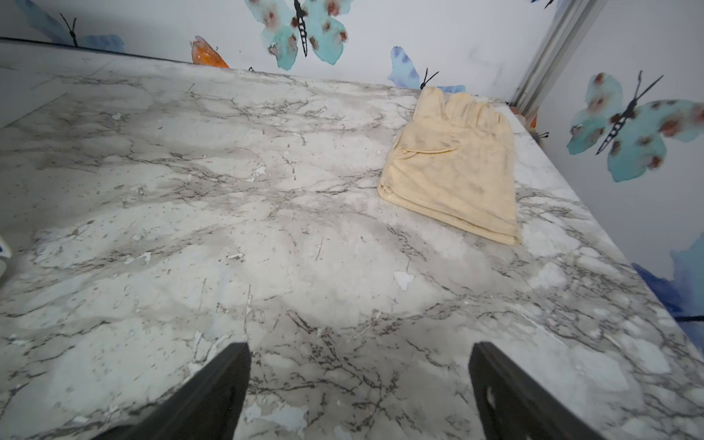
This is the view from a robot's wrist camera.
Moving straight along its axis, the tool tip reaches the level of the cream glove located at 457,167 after twenty centimetres.
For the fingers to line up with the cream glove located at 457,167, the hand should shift ten centimetres right.
